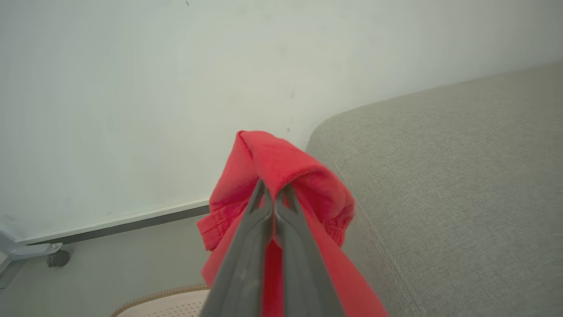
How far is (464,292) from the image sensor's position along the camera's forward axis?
0.540 feet

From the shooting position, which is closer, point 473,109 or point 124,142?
point 473,109

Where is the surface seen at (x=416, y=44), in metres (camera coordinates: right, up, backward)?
(0.314, 0.306, -0.486)

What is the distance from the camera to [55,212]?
0.688m

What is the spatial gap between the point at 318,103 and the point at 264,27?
0.212 meters

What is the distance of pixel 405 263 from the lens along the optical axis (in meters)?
0.205

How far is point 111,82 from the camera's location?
479mm

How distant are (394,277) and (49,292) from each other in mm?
987

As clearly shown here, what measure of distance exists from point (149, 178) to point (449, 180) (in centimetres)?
72.1

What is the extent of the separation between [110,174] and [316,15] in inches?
27.50

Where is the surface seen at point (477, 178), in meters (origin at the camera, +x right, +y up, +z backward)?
(0.210, -0.004, -0.222)

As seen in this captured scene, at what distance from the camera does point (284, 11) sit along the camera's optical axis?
17.01 inches

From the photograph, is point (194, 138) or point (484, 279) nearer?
point (484, 279)

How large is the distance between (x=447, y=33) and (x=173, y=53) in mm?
626

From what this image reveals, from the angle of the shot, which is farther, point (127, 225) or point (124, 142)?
point (127, 225)

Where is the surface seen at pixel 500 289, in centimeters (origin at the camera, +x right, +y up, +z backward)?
(16.8, -8.9, -15.3)

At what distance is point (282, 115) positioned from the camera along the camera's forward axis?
56.4 cm

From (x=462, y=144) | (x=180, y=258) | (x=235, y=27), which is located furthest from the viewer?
(x=180, y=258)

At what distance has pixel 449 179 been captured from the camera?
0.234 metres

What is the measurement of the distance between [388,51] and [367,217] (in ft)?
1.430

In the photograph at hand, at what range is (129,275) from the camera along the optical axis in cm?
62.4

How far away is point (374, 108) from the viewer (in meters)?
0.416

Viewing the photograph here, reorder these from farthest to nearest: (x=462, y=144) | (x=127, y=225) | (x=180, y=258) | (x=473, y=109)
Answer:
(x=127, y=225)
(x=180, y=258)
(x=473, y=109)
(x=462, y=144)
